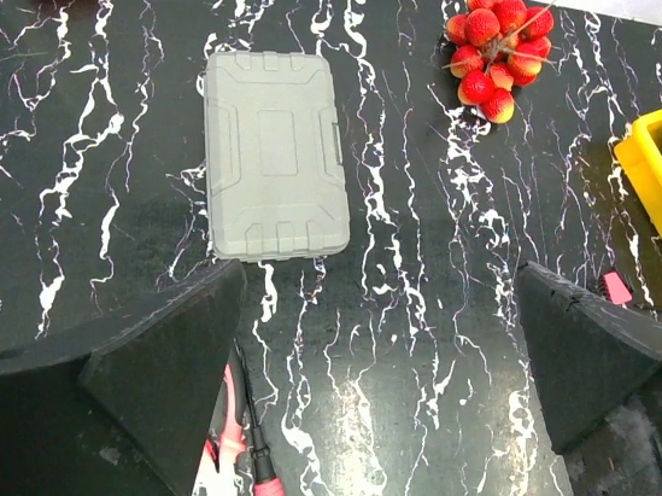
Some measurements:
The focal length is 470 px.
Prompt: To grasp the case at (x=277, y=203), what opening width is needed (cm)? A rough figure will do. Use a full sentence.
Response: Measured across, the case at (x=277, y=203) comes to 12cm.

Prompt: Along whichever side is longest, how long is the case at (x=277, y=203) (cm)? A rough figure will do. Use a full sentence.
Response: The length of the case at (x=277, y=203) is about 20cm.

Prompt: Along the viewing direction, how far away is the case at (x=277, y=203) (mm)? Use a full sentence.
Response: The case at (x=277, y=203) sits 411mm from the camera.

